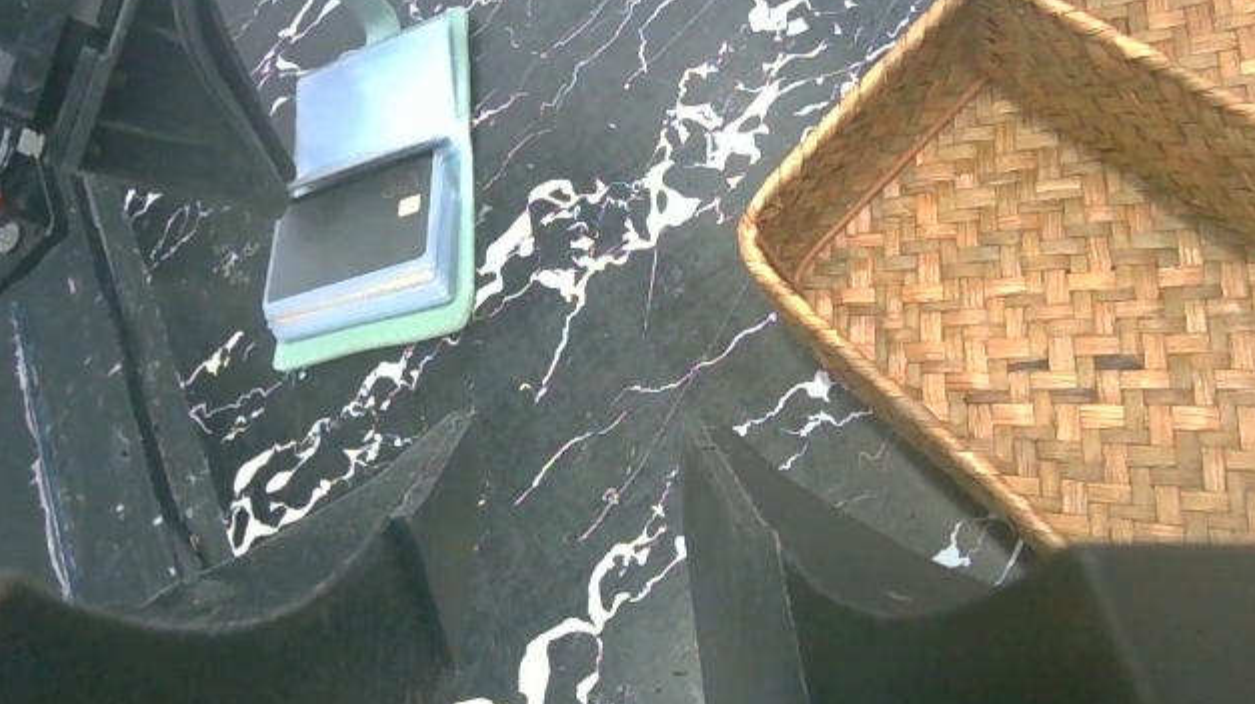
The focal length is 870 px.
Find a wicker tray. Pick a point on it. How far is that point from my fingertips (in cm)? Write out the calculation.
Where the fingertips would meet: at (578, 430), depth ≈ 14.9 cm
Wicker tray: at (1103, 275), depth ≈ 25.1 cm
Forward = object depth - fingertip depth = 25.1 - 14.9 = 10.2 cm
Right of the fingertips ≈ 15.1 cm
Down from the fingertips ≈ -3.2 cm
Total distance = √(forward² + right² + down²) = √(10.2² + 15.1² + (-3.2)²) = 18.5 cm
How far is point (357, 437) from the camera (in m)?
0.36
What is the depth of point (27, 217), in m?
0.53
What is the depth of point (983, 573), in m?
0.25
